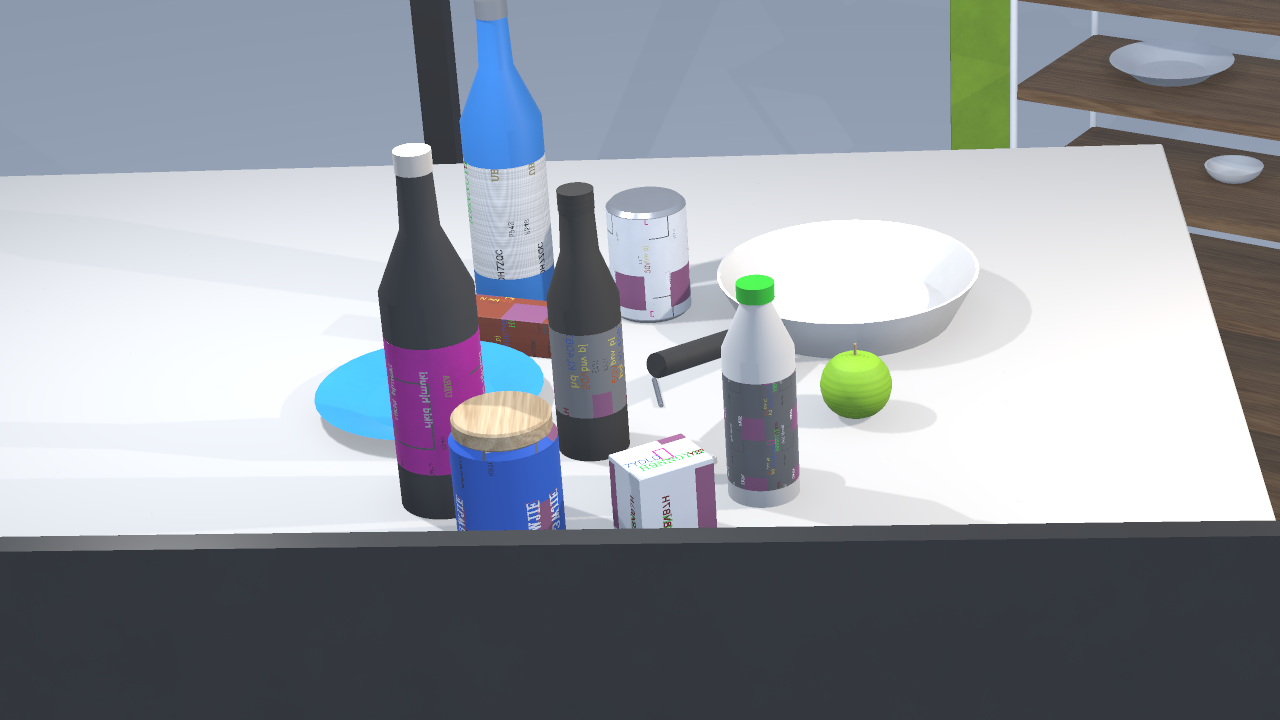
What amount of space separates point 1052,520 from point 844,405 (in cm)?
22.9

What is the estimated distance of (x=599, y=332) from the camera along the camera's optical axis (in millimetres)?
2019

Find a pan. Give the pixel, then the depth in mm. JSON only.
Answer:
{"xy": [845, 288], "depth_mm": 2345}

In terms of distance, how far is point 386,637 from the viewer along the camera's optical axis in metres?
1.65

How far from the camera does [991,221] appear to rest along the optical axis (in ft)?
8.14

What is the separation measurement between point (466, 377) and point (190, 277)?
61.9 cm

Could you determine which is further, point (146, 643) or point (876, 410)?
point (876, 410)

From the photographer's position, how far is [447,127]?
3445 mm

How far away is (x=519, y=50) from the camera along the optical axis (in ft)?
18.28

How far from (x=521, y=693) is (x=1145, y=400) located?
0.70 metres

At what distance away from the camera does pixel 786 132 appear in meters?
4.99

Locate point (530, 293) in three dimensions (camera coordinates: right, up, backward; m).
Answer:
(-0.103, 0.062, -2.331)

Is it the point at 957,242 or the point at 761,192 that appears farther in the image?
the point at 761,192

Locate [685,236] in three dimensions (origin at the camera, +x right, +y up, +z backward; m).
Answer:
(0.042, 0.114, -2.296)

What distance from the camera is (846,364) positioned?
6.832 ft

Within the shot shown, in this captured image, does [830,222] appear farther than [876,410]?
Yes

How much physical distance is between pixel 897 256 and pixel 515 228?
1.206ft

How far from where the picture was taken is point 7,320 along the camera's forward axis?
240.7 cm
